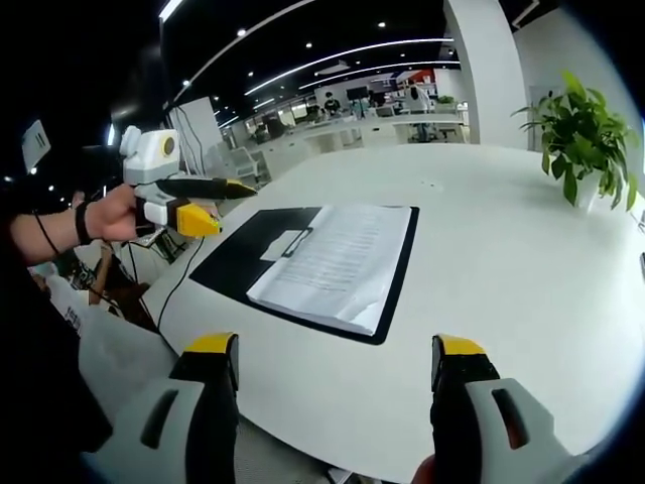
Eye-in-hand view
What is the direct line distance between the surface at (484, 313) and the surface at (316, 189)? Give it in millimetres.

604 mm

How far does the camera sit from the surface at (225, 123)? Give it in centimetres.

388.7 cm

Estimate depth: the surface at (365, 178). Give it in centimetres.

65.1 cm

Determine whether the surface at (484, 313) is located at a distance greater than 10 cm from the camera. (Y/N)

Y

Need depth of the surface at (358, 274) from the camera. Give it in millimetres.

305 mm

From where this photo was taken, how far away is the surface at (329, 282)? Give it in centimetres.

30.7 cm

